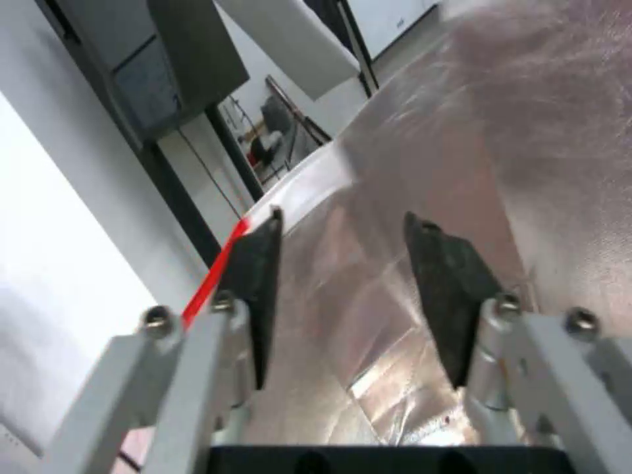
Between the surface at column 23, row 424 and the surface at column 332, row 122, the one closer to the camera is the surface at column 23, row 424.
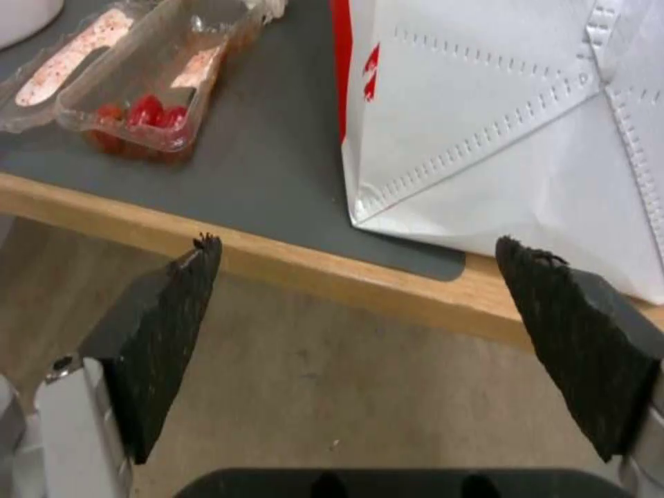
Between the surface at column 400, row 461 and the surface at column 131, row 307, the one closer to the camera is the surface at column 131, row 307.
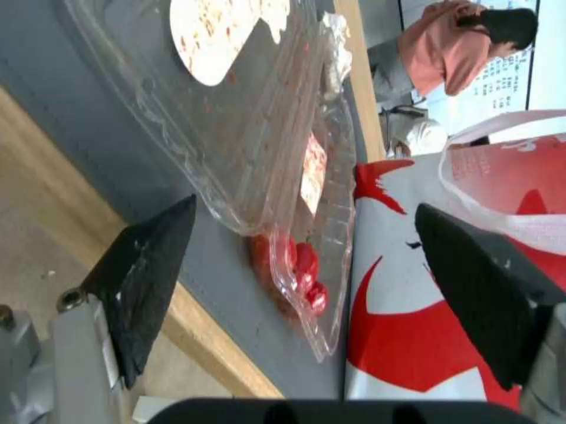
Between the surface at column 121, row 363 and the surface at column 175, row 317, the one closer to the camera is the surface at column 121, row 363.
